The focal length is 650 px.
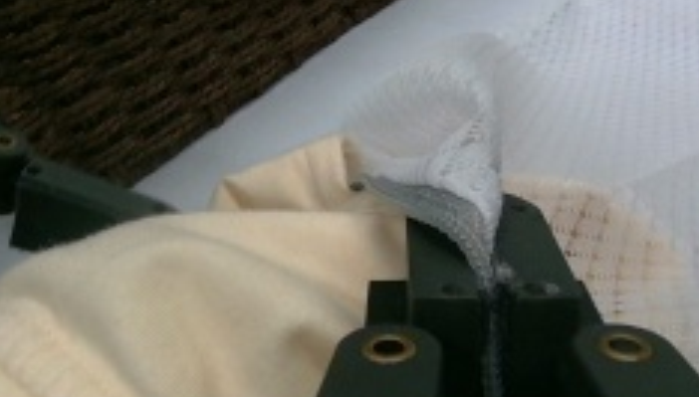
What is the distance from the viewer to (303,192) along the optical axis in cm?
17.7

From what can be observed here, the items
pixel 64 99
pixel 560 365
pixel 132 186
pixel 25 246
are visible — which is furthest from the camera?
pixel 132 186

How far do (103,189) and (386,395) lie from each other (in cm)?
11.3

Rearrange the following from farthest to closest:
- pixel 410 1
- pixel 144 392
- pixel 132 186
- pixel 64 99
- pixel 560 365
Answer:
pixel 410 1 → pixel 132 186 → pixel 64 99 → pixel 144 392 → pixel 560 365

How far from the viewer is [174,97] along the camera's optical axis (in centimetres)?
29.9

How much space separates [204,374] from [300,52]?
0.838 ft

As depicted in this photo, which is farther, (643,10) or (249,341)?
(643,10)

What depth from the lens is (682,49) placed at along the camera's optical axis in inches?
11.31

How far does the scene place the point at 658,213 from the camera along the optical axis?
8.54 inches

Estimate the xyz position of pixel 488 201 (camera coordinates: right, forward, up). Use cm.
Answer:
(2.2, 10.0, 0.0)

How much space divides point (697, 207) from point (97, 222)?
7.46 inches

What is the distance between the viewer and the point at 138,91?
0.286 metres

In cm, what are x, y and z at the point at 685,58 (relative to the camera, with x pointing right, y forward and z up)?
(15.4, 28.3, 6.5)

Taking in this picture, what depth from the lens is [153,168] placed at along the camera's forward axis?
0.995ft

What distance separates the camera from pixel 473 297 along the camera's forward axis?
81mm

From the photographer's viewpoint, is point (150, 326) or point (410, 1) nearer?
point (150, 326)

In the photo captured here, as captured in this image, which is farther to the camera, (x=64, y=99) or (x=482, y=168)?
(x=64, y=99)

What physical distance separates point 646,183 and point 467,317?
0.178 metres

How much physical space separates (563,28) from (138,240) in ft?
0.852

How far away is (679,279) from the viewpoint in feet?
0.637

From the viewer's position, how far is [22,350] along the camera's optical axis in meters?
0.102

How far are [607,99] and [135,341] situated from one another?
23.2 centimetres

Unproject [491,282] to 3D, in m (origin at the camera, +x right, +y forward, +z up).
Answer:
(0.020, 0.088, -0.012)
